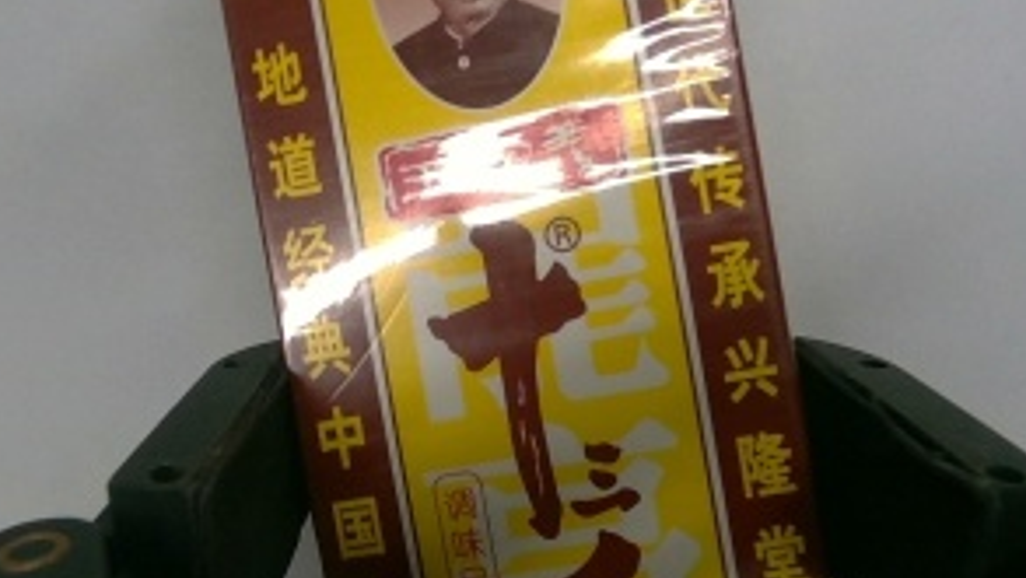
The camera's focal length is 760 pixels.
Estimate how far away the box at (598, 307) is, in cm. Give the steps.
Physical size ≈ 5.5 cm
Edge pixels: (289, 361), (775, 277)
Size in pixels = √((775 − 289)² + (361 − 277)²) = 493 px
Distance from the camera = focal length × physical size ÷ size in pixels = 760 × 5.5 ÷ 493 = 8.5 cm
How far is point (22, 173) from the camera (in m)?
0.120
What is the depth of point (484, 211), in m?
0.088
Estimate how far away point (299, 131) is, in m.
0.090
